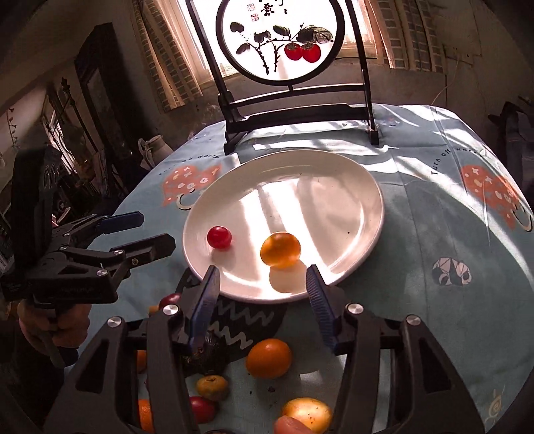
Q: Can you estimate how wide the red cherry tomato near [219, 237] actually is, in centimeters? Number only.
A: 3.2
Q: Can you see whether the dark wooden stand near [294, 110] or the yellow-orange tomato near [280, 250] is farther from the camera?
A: dark wooden stand
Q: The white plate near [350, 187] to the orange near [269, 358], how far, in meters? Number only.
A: 0.231
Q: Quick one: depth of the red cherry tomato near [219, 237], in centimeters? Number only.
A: 24.3
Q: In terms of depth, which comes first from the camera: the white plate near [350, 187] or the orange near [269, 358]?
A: orange
